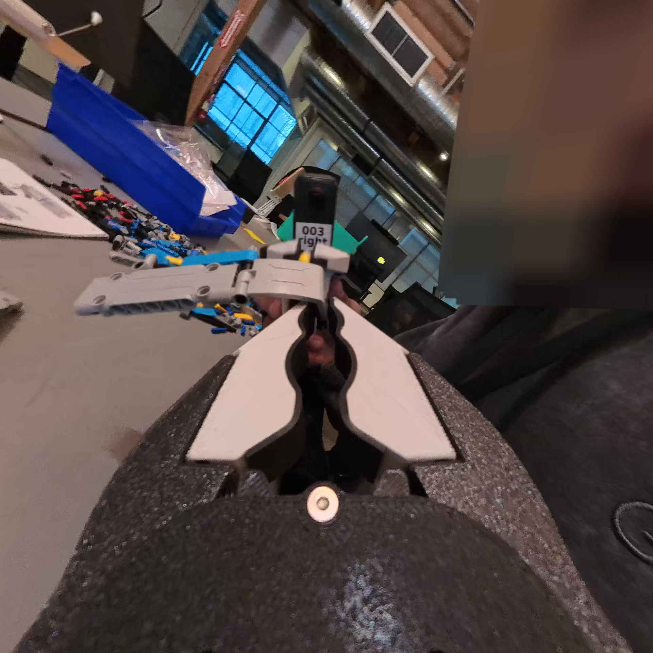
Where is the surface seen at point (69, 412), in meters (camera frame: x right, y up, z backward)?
(-0.152, -0.051, -0.162)

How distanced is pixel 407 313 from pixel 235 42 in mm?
4235

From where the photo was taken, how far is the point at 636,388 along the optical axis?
0.163 meters

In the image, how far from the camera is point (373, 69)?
313.2cm

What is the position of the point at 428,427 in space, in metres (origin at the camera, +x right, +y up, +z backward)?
(0.026, -0.026, -0.070)

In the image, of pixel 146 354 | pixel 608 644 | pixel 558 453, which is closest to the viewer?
pixel 608 644

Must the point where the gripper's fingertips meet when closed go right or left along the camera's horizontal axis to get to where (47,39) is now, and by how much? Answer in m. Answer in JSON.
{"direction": "left", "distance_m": 0.339}

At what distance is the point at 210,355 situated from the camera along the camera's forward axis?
0.968 feet

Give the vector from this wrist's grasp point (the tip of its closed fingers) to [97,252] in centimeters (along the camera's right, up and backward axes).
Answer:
(-24.9, 6.6, -14.5)

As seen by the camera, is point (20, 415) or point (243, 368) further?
point (20, 415)

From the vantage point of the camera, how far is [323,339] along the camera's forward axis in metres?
0.278

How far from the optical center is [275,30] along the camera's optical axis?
4.310 meters

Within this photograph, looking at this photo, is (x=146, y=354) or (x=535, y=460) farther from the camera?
(x=146, y=354)

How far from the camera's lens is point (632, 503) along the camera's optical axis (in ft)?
0.428

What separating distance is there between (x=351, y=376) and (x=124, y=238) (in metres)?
0.394

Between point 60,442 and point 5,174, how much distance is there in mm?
324

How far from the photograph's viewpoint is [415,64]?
2.801 metres

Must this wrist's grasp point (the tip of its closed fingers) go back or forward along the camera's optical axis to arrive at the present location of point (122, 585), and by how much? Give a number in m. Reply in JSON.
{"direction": "back", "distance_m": 0.111}

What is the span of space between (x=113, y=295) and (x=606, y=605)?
269 mm

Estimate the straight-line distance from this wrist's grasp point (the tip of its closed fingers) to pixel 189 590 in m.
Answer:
0.125

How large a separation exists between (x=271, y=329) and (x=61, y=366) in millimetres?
170

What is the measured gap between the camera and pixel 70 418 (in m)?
0.160

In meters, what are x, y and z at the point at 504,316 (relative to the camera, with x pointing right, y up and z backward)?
(0.171, 0.010, -0.263)

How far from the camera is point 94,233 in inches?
12.26

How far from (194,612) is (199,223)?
555mm

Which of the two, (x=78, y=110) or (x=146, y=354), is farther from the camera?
(x=78, y=110)

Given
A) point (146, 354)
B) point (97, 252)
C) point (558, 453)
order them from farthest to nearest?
point (97, 252) > point (146, 354) > point (558, 453)
